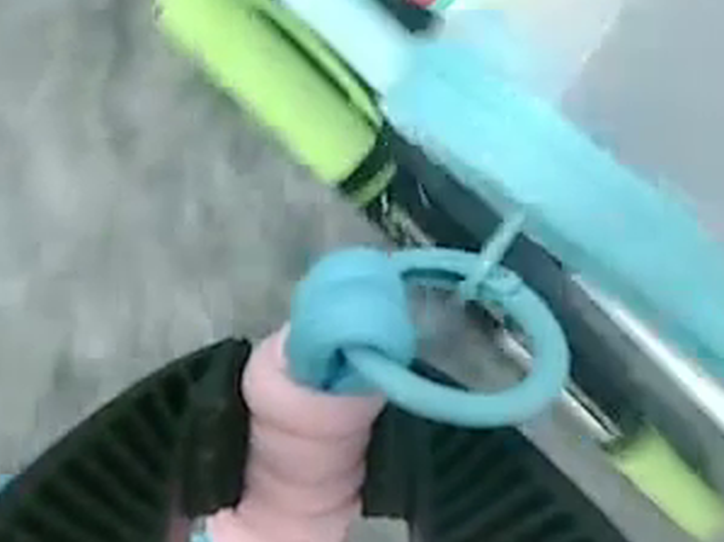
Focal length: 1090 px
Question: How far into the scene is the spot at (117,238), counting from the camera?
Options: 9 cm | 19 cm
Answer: 19 cm

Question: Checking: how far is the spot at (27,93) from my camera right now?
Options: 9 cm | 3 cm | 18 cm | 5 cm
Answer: 18 cm

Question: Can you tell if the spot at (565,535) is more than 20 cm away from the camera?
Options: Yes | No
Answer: No

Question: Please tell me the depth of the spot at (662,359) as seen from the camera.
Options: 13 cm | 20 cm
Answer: 20 cm

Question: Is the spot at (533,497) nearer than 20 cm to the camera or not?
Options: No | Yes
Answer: Yes

